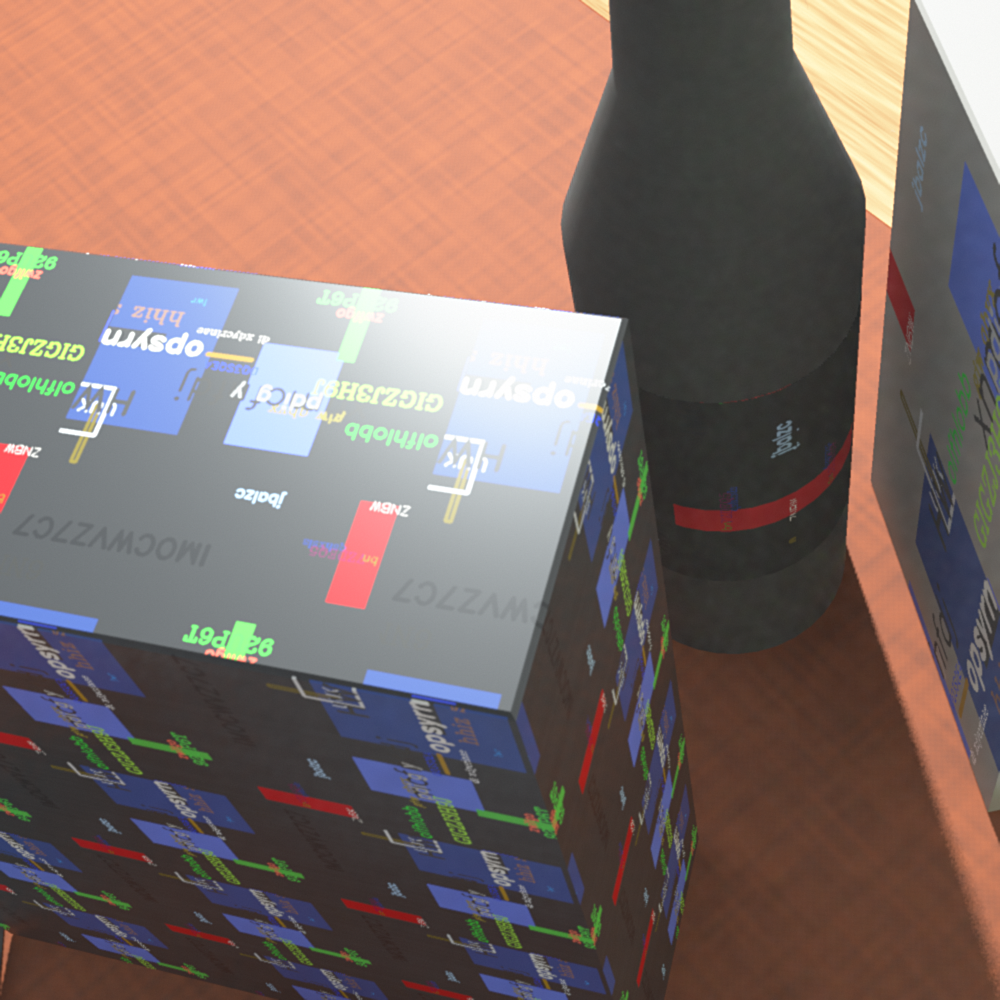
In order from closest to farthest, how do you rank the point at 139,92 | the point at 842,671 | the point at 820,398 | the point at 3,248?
the point at 3,248
the point at 820,398
the point at 842,671
the point at 139,92

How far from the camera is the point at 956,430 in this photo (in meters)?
0.338

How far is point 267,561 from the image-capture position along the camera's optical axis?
210 mm

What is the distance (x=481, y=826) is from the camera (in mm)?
233

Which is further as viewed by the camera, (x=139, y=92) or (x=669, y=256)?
(x=139, y=92)

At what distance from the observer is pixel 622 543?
0.797 feet

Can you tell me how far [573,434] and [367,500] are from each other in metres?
0.028

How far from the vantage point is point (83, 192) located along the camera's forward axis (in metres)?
0.546

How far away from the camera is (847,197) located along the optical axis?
307 mm

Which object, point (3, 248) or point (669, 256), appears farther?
point (669, 256)

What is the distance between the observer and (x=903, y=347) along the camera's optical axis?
1.209 feet

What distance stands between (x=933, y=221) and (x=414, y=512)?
155mm

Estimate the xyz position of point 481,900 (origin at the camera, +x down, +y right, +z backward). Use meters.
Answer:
(0.066, -0.003, -0.267)

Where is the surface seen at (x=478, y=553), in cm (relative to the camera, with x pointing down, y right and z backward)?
(0.7, -0.3, -20.6)

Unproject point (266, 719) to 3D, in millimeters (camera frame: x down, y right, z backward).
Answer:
(29, -31, -217)

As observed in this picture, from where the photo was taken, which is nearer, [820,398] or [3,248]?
[3,248]

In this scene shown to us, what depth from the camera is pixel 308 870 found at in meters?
0.280

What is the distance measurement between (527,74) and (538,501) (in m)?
0.364

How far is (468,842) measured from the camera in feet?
0.791

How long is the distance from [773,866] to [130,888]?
154 millimetres

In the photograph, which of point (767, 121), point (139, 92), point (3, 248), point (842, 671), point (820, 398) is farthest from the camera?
point (139, 92)

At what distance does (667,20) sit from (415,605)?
11.4cm

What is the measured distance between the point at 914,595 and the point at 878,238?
4.84 inches
